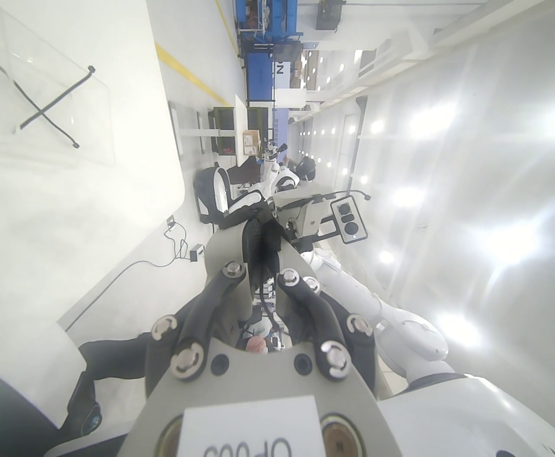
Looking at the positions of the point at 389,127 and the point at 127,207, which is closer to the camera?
the point at 127,207

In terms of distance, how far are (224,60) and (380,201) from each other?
15.050 feet

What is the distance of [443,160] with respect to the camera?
375.6cm

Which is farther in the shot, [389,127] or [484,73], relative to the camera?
[389,127]

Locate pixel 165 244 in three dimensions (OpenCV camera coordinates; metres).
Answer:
(-0.864, 0.148, 1.653)

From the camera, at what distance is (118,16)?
0.953 feet

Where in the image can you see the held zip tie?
(367,197)

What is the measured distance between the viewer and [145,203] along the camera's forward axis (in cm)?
35.9

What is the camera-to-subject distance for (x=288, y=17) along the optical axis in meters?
4.315

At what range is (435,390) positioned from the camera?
0.320 metres

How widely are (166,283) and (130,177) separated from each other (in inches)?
62.62

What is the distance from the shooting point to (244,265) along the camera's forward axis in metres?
0.099

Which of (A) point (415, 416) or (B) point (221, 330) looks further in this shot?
(A) point (415, 416)

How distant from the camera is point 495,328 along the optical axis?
10.292ft

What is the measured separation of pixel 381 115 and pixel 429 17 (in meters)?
1.740

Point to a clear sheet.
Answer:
(97, 130)

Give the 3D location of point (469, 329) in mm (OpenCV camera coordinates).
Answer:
(3578, 1819, 3409)

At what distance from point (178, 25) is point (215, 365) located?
9.307 feet

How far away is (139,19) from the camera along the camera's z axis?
338 millimetres
